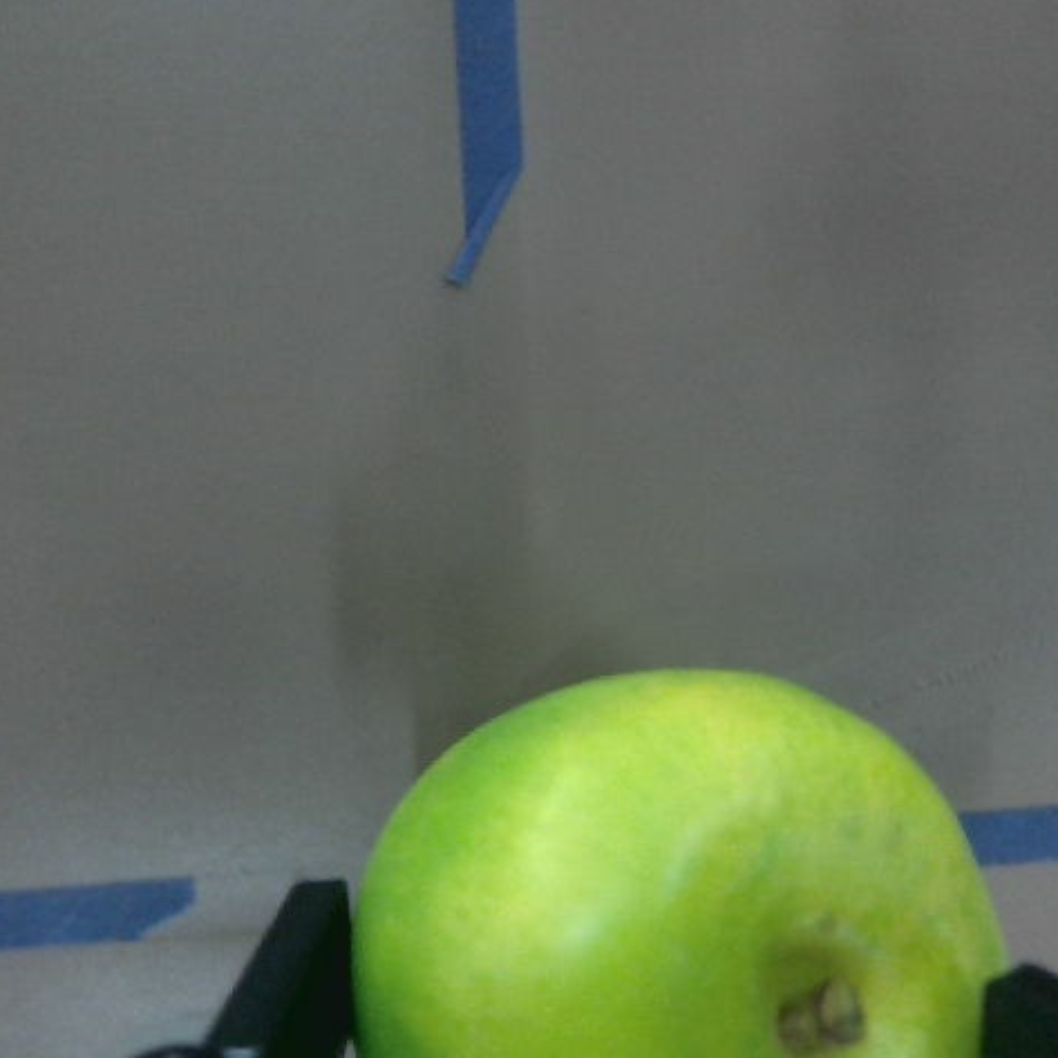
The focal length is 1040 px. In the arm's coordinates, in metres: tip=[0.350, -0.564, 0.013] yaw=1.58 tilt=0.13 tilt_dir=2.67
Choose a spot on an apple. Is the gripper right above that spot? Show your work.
Apple: at (672, 880)
Spot straight below the gripper: (662, 895)
Error right in the picture ≈ -0.004 m
Error up in the picture ≈ 0.015 m
Picture right, in the arm's axes = (cos(yaw), sin(yaw)) = (cos(1.58), sin(1.58)) = (-0.009, 1.000)
Picture up, in the arm's axes = (-sin(yaw), cos(yaw)) = (-1.000, -0.009)
Move = error right × picture right + error up × picture up = -0.004 × (-0.009, 1.000) + 0.015 × (-1.000, -0.009) = (-0.015, -0.004) m
Target = tip + move = (0.350, -0.564) + (-0.015, -0.004) = (0.335, -0.568) m
Distance to move = √((-0.015)² + (-0.004)²) = 0.016 m
Lined up (within 0.02 m)? 0.016 < 0.02, so yes
